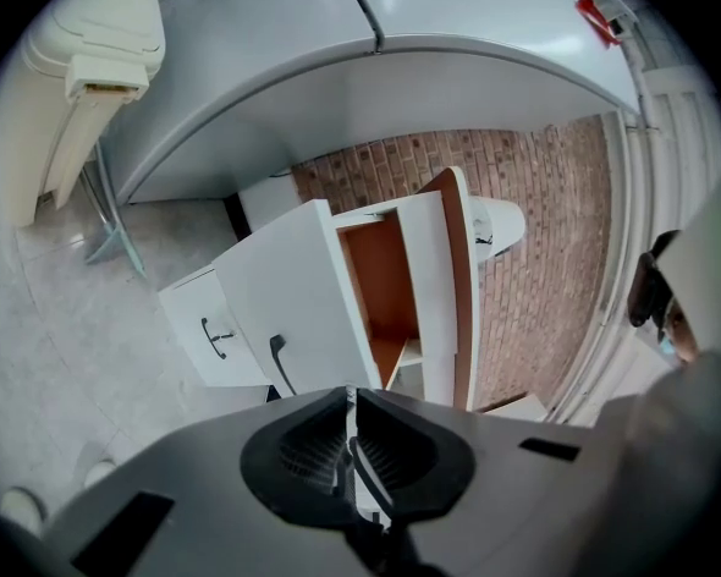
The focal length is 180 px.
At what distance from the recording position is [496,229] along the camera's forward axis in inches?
17.86

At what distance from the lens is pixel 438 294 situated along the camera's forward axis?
1.091 ft

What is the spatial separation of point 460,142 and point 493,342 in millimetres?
1213

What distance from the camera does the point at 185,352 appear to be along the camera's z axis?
399 millimetres

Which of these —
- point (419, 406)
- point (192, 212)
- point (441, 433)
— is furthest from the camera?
point (192, 212)

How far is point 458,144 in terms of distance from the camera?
67.5cm

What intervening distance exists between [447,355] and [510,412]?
5.852 feet

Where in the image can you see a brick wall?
(537, 218)

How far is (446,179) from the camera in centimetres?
24.9

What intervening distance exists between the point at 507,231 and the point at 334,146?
664 millimetres

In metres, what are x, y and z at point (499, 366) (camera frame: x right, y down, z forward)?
(1.088, 0.595, 1.187)

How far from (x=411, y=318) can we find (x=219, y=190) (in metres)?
0.842

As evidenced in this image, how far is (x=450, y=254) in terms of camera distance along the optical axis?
0.311m

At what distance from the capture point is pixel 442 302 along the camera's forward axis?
1.105ft

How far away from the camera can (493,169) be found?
27.84 inches

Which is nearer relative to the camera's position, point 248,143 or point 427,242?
point 427,242

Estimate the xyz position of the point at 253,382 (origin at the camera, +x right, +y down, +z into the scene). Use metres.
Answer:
(-0.283, 0.247, 0.413)

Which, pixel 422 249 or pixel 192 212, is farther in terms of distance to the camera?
pixel 192 212
